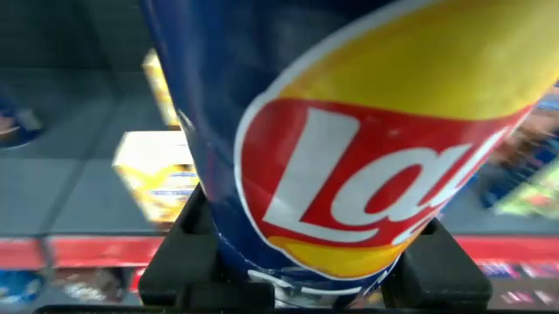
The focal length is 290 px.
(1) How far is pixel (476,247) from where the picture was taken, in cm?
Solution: 36.7
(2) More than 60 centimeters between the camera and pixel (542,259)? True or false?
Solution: False
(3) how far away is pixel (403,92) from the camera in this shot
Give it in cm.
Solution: 3.6
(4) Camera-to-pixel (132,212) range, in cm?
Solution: 39.1
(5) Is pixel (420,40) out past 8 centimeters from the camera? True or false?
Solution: False
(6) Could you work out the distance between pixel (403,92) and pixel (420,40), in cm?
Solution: 0.6
